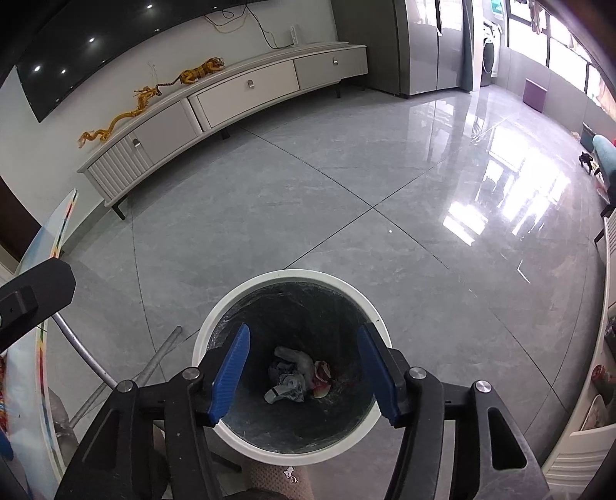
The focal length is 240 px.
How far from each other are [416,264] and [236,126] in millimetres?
1302

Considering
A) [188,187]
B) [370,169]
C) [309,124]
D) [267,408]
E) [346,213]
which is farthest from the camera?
[309,124]

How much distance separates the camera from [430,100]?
1166 mm

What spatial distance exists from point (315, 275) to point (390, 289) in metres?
0.33

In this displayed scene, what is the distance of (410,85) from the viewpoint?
107.6 centimetres

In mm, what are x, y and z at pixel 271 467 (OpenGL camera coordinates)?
(-63, -387, -337)

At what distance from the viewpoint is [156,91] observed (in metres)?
0.79

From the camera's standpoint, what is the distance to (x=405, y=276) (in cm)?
57.7

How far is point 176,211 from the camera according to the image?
0.89m

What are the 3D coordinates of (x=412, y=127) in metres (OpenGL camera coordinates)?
(0.558, 0.722, -0.968)

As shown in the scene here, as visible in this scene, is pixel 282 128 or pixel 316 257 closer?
pixel 316 257

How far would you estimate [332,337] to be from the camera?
38.7 cm

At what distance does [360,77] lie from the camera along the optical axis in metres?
1.28

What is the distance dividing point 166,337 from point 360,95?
5.621 ft

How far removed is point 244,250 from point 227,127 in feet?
3.42

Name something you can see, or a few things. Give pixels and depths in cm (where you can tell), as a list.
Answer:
- long white low media cabinet (231, 100): 95.1 cm
- black wall-mounted television screen (96, 42)

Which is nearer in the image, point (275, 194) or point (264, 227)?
point (264, 227)

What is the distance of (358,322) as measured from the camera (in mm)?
302
